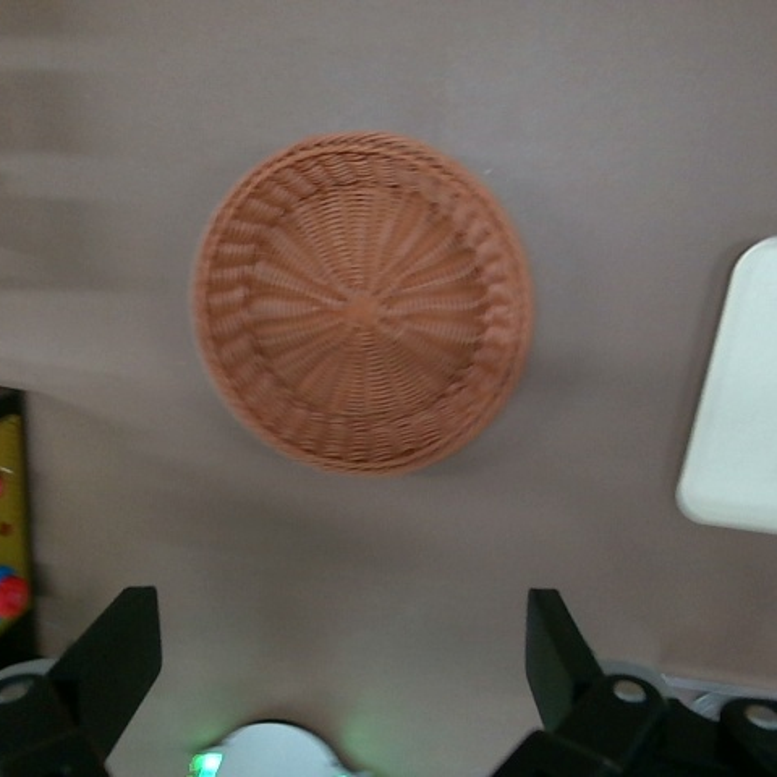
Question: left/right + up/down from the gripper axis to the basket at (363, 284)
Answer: 1.4 cm to the left, 8.5 cm up.

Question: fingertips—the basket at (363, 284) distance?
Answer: About 43.8 cm.

